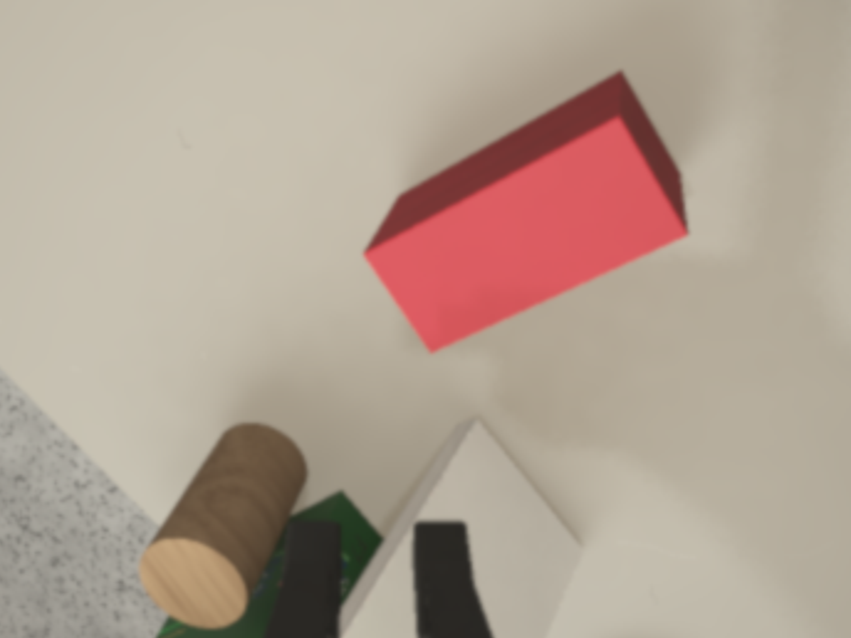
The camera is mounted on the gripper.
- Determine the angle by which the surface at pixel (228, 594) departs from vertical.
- 90 degrees
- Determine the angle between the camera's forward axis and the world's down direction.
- 31 degrees
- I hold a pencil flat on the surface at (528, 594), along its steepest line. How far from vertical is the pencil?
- 20 degrees
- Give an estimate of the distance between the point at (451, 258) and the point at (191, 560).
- 0.126 m
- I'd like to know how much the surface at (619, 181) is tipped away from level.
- 0 degrees
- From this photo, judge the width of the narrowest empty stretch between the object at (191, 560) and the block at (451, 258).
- 0.089 m
